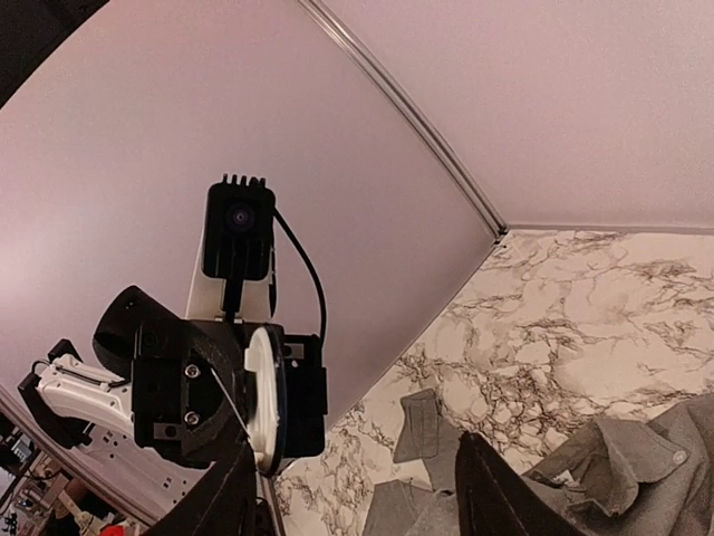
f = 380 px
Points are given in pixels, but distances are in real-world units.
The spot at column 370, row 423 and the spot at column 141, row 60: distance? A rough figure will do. Approximately 0.79 m
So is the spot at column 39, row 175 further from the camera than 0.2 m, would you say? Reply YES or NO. YES
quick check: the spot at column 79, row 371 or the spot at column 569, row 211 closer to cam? The spot at column 79, row 371
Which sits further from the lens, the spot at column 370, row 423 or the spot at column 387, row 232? The spot at column 387, row 232
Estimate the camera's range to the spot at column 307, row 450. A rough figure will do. Approximately 0.18 m
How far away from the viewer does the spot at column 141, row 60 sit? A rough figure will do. Approximately 0.60 m
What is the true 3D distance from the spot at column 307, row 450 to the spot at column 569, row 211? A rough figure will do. Approximately 0.63 m
